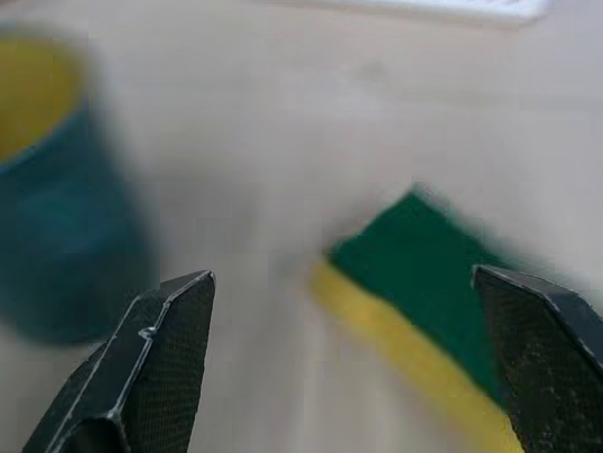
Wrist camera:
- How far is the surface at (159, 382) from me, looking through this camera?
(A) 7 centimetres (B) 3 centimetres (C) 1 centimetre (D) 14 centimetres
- A
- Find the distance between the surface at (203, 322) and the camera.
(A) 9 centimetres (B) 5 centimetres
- A
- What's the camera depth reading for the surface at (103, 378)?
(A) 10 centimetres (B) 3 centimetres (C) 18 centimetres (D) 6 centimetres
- D
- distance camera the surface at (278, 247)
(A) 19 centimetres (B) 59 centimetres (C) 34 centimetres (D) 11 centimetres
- A
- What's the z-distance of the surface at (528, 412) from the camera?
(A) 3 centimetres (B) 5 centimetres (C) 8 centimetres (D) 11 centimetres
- C
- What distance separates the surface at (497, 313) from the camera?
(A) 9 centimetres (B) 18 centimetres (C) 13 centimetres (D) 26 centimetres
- A
